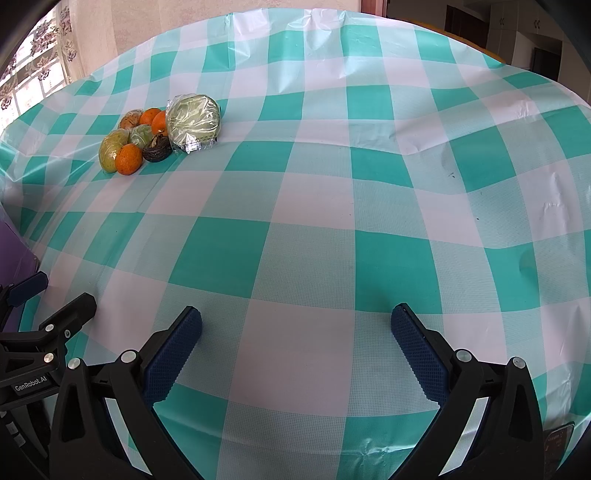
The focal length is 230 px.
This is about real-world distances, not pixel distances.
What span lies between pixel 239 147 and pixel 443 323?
0.774 ft

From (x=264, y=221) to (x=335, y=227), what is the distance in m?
0.049

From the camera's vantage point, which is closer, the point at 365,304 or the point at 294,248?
the point at 365,304

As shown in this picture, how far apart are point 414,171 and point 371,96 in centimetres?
12.4

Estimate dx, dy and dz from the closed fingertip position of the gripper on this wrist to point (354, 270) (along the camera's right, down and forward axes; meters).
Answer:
(0.033, -0.021, 0.004)

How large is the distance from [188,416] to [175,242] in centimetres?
11.6

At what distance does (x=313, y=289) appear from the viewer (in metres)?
0.127

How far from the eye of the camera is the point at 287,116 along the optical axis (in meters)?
0.257

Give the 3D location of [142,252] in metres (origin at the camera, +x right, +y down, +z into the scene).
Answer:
(-0.115, 0.006, 0.142)

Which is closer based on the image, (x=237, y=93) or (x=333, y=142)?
(x=333, y=142)

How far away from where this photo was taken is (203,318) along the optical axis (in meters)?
0.116

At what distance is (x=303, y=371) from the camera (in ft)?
0.328

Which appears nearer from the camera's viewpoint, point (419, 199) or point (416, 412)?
point (416, 412)

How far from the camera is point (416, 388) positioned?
9.0 centimetres

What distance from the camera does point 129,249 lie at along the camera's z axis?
144mm

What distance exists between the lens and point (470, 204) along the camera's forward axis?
16.2cm

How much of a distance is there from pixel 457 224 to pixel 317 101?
0.221 meters

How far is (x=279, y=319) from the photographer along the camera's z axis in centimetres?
11.7

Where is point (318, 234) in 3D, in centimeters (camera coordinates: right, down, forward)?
(1.4, -0.7, 15.0)

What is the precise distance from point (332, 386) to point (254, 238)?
10.1 cm

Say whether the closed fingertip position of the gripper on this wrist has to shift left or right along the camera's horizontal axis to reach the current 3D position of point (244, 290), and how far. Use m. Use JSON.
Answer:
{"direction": "left", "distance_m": 0.031}

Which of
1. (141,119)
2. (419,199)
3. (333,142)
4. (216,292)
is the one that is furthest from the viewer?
(141,119)

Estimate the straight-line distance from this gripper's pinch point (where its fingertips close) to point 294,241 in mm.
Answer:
43

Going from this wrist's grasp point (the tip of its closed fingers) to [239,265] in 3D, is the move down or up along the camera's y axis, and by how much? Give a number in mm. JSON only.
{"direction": "up", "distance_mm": 24}

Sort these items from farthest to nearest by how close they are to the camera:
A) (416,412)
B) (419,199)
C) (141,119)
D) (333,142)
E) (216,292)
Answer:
(141,119), (333,142), (419,199), (216,292), (416,412)

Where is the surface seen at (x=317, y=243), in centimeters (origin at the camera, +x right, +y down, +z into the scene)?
(1.3, -0.1, 14.6)

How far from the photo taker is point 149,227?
0.514ft
